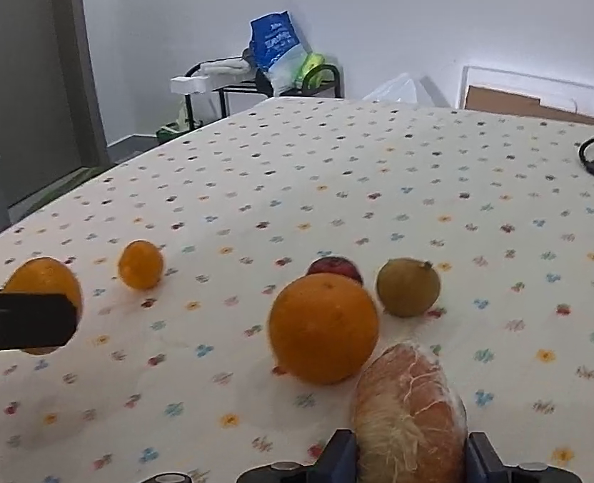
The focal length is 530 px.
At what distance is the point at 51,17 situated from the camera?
2388 millimetres

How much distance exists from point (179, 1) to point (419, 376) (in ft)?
8.106

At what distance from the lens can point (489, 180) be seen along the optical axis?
343 millimetres

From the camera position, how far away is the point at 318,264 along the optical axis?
24.0cm

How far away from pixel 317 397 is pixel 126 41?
9.088ft

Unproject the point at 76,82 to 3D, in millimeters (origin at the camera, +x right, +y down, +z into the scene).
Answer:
(-1176, -843, 2549)

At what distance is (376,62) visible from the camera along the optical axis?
6.021 feet

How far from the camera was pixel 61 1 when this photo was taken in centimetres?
234.6

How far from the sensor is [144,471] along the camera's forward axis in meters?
0.172

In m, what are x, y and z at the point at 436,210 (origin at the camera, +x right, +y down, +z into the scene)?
(0.083, -0.019, 0.313)

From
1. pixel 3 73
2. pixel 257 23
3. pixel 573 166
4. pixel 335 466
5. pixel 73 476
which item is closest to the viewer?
pixel 335 466

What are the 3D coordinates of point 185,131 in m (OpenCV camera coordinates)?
(-0.490, -0.476, 2.240)

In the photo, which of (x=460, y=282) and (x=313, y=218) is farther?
(x=313, y=218)

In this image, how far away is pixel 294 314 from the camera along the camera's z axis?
0.631 feet

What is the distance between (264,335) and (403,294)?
63 millimetres

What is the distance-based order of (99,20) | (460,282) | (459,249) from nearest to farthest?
(460,282), (459,249), (99,20)

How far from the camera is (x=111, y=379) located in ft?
0.718

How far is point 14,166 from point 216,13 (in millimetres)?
1255

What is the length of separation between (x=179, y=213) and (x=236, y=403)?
184 millimetres

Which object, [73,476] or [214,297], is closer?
[73,476]

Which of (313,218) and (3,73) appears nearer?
(313,218)

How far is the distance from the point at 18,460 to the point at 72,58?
274.8 cm

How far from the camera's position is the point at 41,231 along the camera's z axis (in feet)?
1.192
